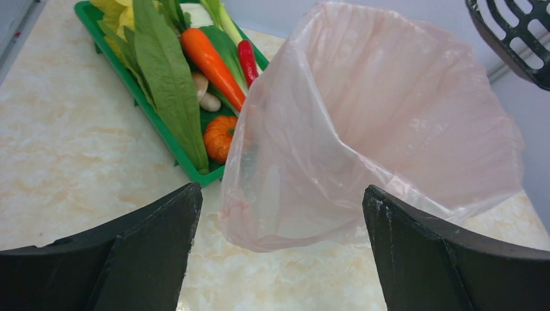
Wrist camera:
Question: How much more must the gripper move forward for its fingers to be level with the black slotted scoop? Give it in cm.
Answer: 10.3

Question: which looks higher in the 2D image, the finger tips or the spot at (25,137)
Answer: the spot at (25,137)

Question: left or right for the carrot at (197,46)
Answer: left

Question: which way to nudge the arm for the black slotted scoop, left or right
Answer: right

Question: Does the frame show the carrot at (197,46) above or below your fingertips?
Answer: above

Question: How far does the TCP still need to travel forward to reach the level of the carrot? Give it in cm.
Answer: 32.7

